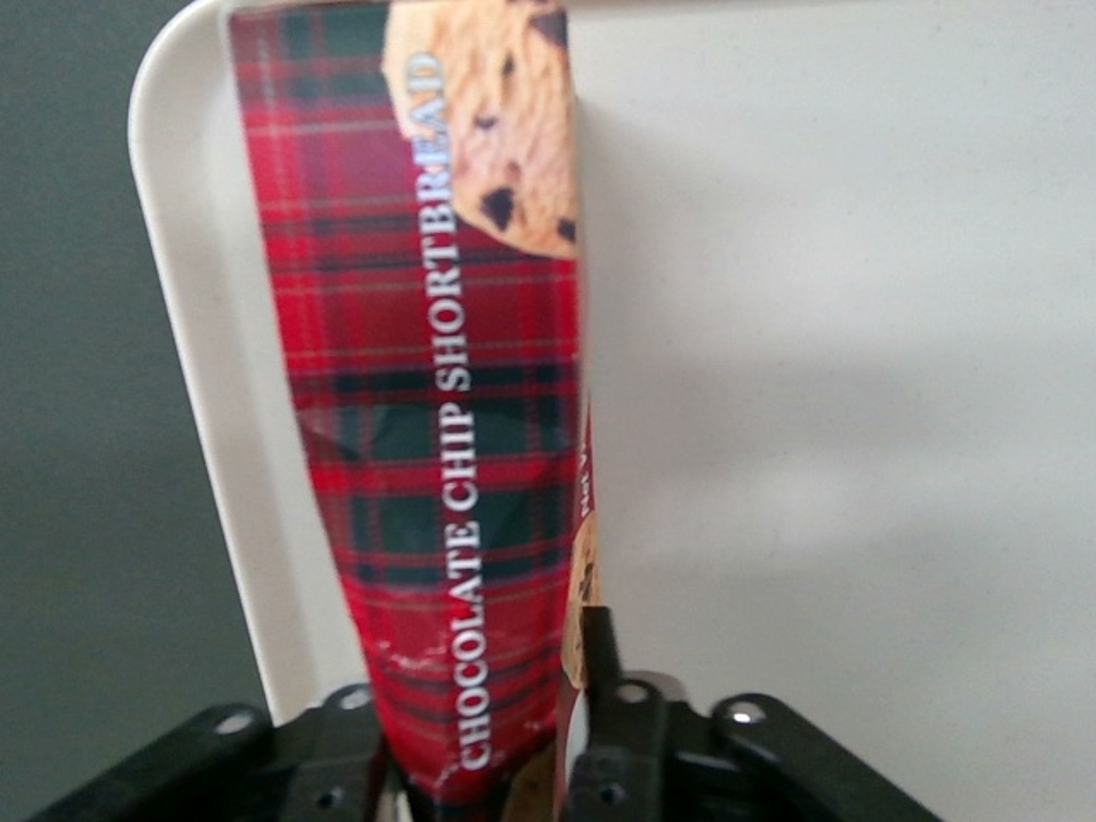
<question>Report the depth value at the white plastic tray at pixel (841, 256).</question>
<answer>around 6.5 in</answer>
